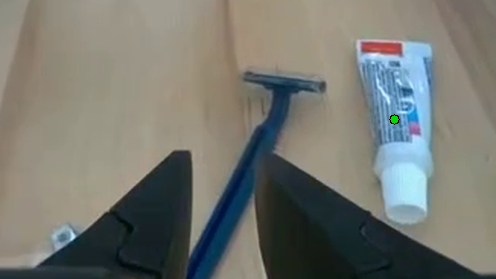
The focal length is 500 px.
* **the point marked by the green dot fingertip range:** 13.1cm
